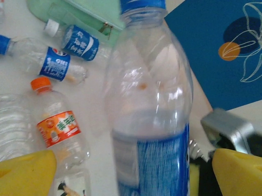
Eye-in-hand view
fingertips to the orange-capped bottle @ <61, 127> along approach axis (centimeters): 13.6
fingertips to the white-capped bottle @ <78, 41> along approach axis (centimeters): 29.9
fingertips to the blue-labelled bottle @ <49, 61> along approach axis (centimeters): 21.2
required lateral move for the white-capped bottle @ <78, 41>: left
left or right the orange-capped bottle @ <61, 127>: left
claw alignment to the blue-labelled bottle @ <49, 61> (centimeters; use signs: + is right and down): -14.7, -0.8
